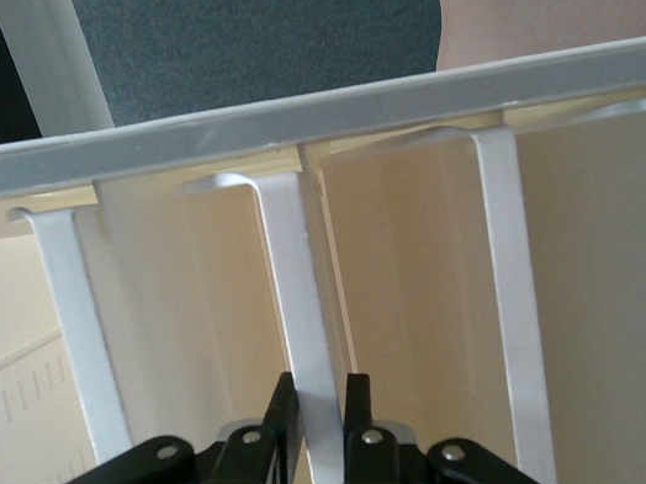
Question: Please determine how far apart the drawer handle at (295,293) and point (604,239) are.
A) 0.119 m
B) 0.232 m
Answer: A

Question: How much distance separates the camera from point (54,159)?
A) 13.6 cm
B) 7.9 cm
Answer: A

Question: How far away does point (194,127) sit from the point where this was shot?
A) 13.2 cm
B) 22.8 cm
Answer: A

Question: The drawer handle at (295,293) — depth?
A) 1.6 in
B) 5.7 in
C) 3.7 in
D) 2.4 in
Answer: B

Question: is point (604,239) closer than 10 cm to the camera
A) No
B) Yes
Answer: A

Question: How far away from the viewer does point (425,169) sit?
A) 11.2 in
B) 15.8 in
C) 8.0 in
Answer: C

